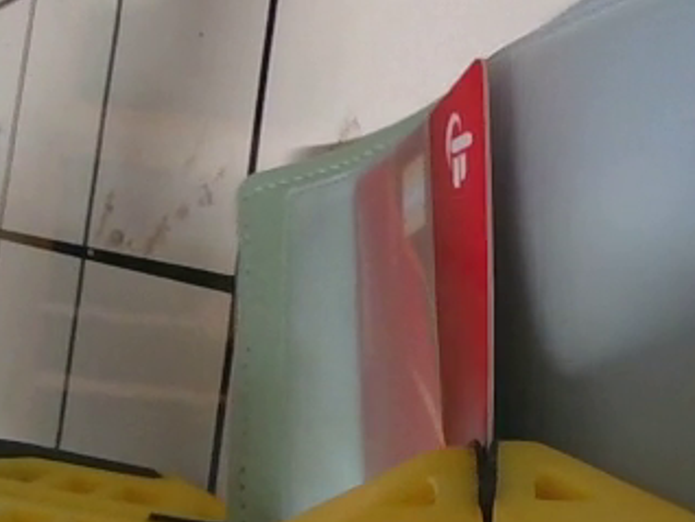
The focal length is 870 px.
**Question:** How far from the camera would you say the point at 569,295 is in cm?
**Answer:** 10.9 cm.

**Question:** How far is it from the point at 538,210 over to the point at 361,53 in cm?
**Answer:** 6.1 cm.

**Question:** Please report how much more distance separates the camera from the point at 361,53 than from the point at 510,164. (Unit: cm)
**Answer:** 3.9 cm.

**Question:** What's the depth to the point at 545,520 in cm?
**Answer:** 7.3 cm.

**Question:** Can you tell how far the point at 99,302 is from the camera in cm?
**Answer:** 26.4 cm.

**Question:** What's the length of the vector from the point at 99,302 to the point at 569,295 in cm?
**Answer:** 18.4 cm.

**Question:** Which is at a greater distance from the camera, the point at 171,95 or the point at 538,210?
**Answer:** The point at 171,95.

